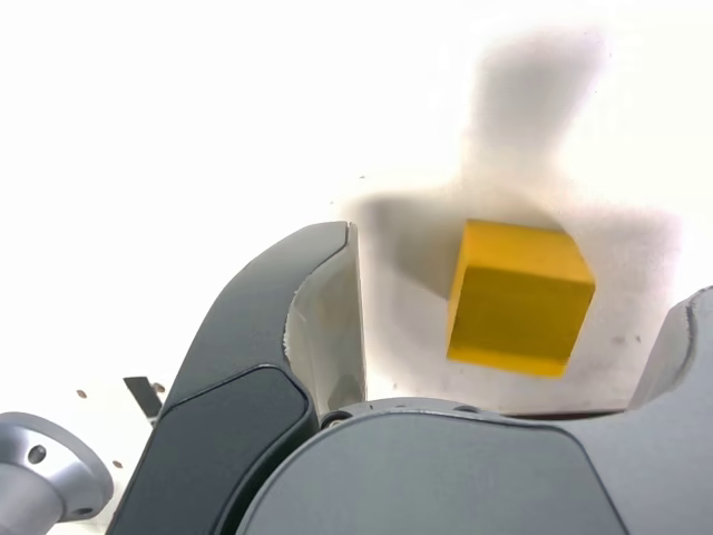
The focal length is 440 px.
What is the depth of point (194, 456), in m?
0.063
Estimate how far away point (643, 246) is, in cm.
16.5
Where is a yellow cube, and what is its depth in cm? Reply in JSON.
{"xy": [524, 283], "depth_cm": 14.1}
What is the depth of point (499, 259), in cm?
14.7
